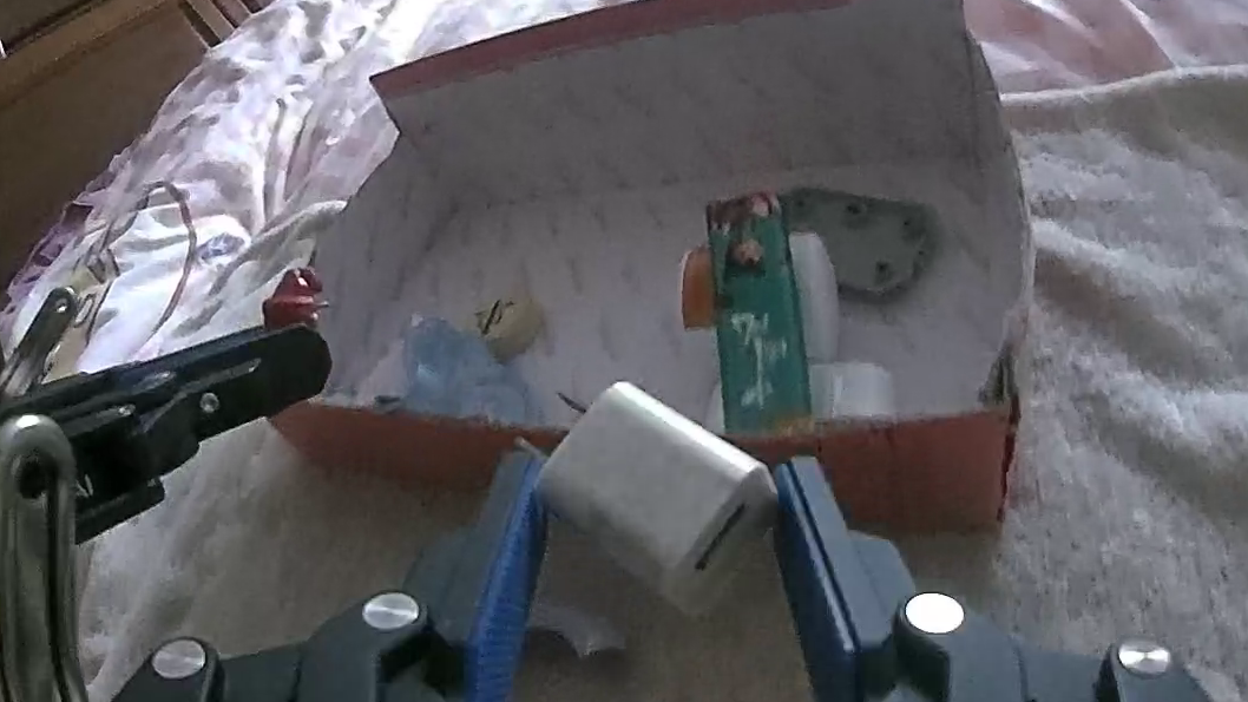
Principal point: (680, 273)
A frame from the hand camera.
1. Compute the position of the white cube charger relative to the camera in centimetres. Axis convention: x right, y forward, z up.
(0.0, 10.3, -3.2)
